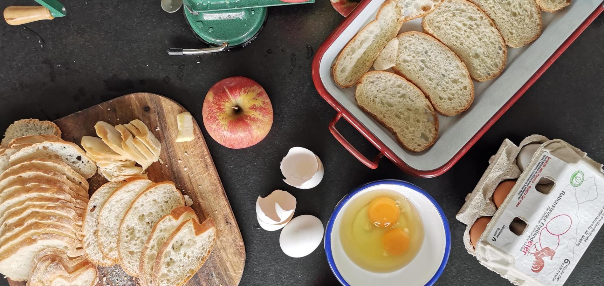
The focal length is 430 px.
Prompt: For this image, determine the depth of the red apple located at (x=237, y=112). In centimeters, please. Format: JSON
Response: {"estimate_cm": 47.7}

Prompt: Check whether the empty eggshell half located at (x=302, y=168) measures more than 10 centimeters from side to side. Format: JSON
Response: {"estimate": false}

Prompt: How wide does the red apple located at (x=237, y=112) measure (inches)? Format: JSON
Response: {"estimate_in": 3.1}

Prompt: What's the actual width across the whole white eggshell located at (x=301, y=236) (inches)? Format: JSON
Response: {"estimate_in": 1.6}

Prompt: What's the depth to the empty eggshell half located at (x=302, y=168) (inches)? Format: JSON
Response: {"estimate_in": 19.1}

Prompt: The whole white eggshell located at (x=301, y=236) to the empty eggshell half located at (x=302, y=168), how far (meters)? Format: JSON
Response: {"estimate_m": 0.074}

